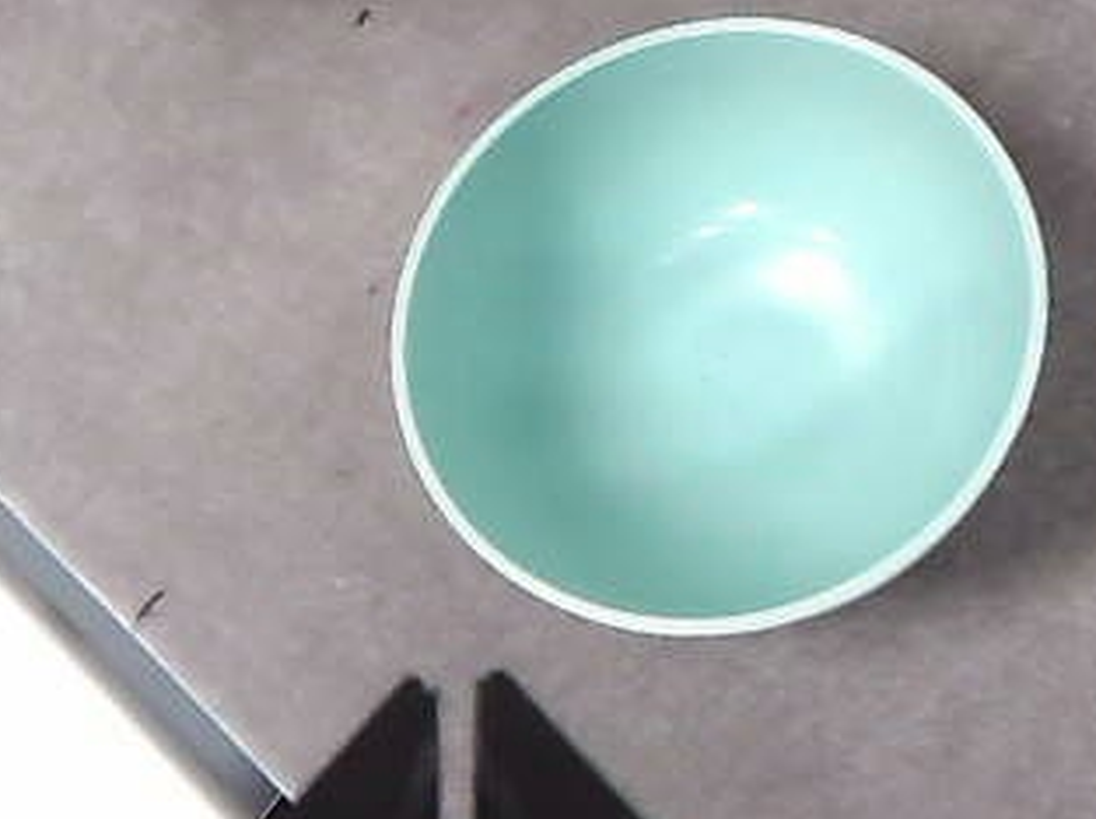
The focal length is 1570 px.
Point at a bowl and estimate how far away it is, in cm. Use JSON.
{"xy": [719, 320], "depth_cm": 34.2}
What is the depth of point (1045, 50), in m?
0.341
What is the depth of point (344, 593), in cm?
35.5
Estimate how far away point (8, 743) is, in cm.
37.3
